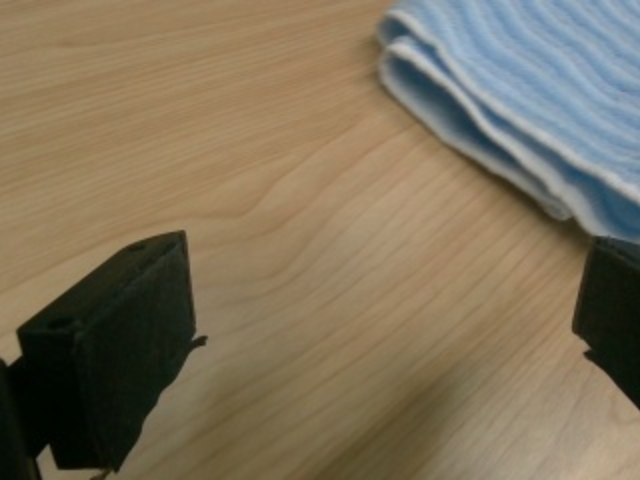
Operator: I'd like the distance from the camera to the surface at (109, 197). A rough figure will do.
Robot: 148 mm
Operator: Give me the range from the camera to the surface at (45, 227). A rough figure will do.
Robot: 140 mm
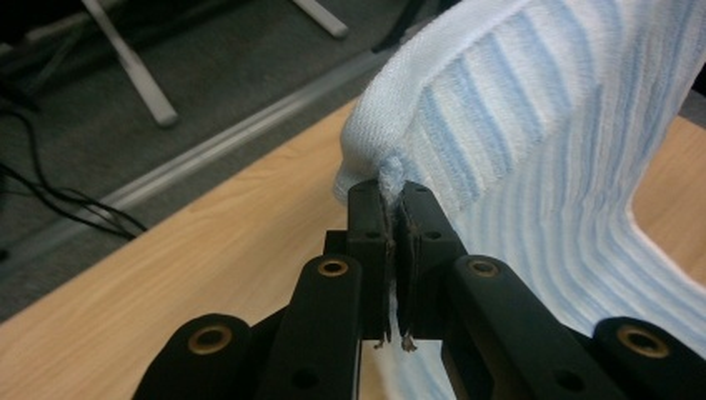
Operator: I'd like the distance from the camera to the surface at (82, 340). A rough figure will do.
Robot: 310 mm
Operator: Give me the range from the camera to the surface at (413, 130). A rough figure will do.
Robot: 132 mm
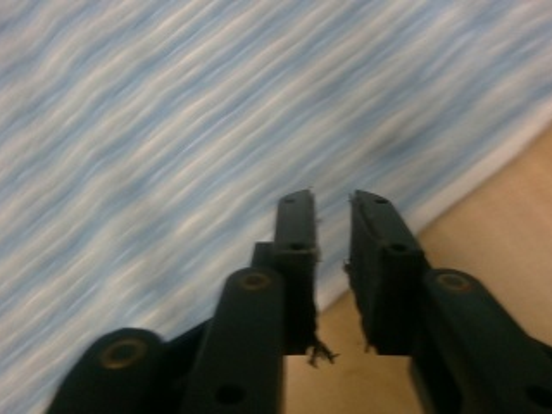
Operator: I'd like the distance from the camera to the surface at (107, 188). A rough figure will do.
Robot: 161 mm
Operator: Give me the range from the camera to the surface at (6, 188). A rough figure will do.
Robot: 167 mm
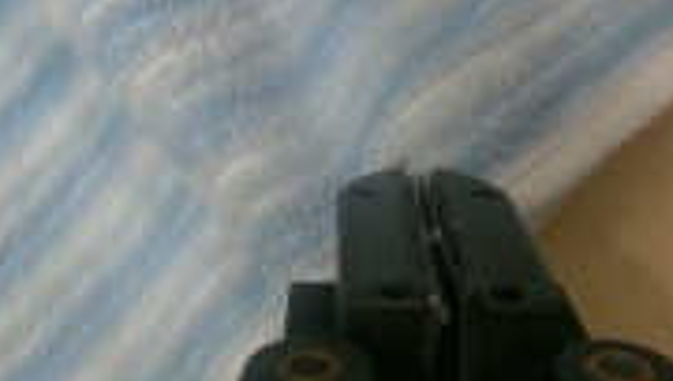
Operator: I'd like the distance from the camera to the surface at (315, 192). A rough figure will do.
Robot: 128 mm
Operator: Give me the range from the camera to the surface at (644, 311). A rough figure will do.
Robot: 142 mm
